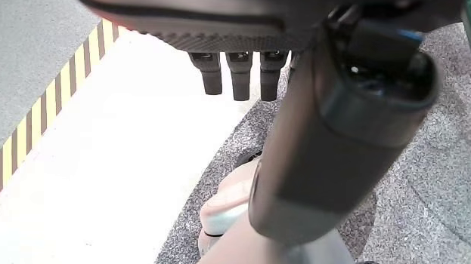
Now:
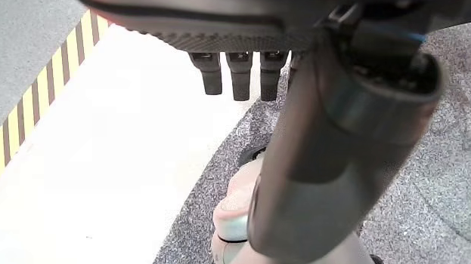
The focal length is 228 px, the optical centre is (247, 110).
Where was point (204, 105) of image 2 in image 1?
[202, 113]
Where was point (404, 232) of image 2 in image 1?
[405, 238]
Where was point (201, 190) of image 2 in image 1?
[198, 196]
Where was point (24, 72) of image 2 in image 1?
[34, 85]
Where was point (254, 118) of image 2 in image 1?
[250, 123]
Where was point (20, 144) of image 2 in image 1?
[27, 153]
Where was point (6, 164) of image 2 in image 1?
[12, 173]
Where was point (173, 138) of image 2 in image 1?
[172, 144]
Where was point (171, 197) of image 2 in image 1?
[169, 203]
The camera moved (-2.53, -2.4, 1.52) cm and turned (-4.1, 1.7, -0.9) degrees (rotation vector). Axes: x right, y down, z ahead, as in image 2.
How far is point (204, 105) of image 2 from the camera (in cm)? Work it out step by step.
Same point in image 1: (202, 113)
Lens distortion: small
Without the rotation = (202, 113) rotated by (4.1, -1.7, 0.9) degrees = (195, 96)
Disparity in x = 195 - 204 = -9 px, too small to triangulate
Estimated depth ≈ 53.5 cm
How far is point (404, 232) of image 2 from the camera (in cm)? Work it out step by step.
Same point in image 1: (405, 238)
Lens distortion: small
Without the rotation = (405, 238) rotated by (4.1, -1.7, 0.9) degrees = (388, 217)
Disparity in x = 388 - 404 = -16 px
Pixels from centre = 388 - 247 = 141 px
Depth = (focal length * move right - pixels from centre * move ahead) / disparity = (228 * (-2.53) - 141 * 1.52) / (-16) = (-576.84 - 214.32) / (-16) = -791.16 / (-16) = 49.4 cm
